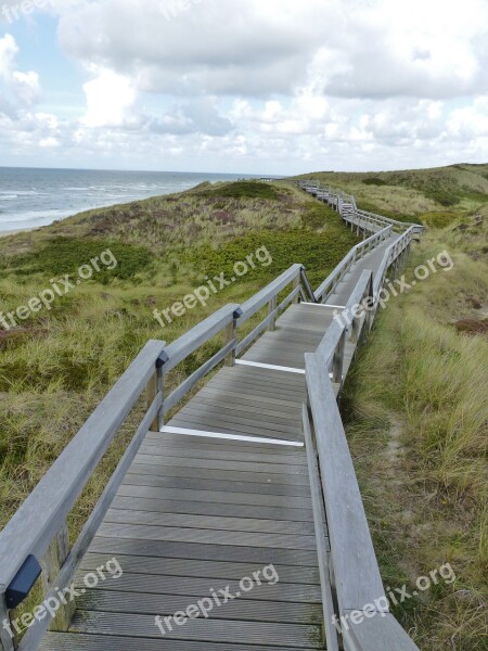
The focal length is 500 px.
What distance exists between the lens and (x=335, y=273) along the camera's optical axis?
12.3 meters

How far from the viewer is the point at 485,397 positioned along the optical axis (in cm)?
518

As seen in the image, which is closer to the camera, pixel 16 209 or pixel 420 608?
pixel 420 608

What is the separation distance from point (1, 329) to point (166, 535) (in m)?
6.39

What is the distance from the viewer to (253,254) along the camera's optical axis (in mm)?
20125

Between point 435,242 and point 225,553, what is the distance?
72.7 ft

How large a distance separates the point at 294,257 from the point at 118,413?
17143mm

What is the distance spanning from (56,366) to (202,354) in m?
2.07

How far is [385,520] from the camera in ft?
12.5

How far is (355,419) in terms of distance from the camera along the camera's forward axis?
17.6 feet

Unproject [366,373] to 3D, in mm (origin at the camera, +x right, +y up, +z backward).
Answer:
(1606, -635, -6539)

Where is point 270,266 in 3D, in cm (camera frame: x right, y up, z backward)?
(97, 217, -1820)

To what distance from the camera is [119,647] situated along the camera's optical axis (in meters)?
2.28

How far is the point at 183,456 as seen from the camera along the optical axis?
396cm

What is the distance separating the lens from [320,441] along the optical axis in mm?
2607

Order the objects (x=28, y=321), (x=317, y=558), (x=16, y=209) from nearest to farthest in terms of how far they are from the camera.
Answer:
1. (x=317, y=558)
2. (x=28, y=321)
3. (x=16, y=209)

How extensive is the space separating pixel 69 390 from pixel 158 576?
3.94 m

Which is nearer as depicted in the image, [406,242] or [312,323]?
[312,323]

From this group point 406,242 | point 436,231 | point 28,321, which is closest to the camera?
point 28,321

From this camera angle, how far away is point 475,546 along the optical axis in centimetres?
346

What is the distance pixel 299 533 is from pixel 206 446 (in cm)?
132

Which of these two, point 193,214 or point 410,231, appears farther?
point 193,214

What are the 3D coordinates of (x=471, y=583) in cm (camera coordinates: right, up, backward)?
(145, -164, -316)
